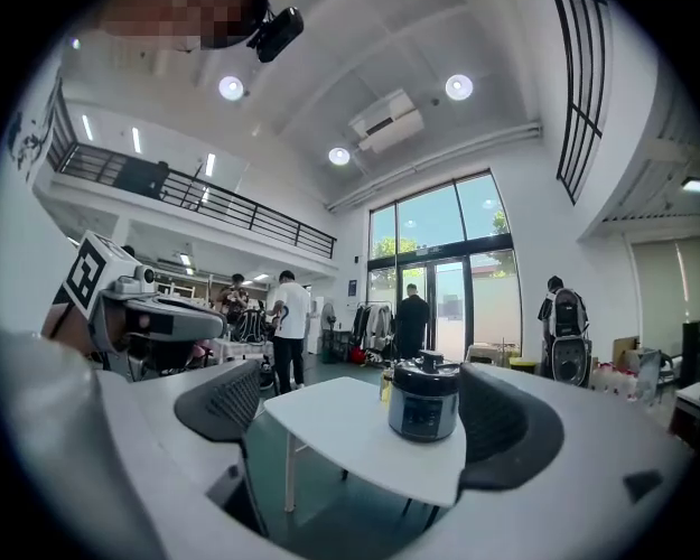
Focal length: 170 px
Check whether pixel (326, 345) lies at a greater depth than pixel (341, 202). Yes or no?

no

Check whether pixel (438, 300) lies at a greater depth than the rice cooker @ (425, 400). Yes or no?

yes

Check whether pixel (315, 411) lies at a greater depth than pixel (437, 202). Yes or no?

no

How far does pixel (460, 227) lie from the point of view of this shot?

3.84 meters

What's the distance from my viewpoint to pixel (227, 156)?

4.01 meters

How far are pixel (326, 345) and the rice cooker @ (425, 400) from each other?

5.23 meters

